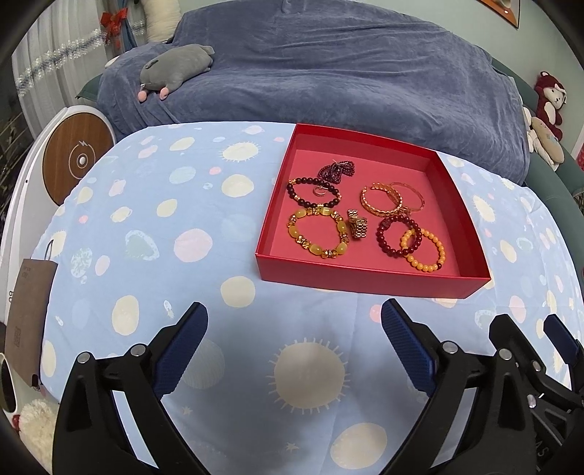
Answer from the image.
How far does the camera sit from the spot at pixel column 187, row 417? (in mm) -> about 132mm
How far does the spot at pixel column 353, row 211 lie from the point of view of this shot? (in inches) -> about 10.7in
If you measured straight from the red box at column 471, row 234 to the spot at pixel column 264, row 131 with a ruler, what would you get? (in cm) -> about 38.6cm
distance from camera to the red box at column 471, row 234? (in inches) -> about 8.2in
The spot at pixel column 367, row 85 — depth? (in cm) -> about 76.1cm
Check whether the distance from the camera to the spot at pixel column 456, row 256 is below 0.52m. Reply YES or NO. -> YES
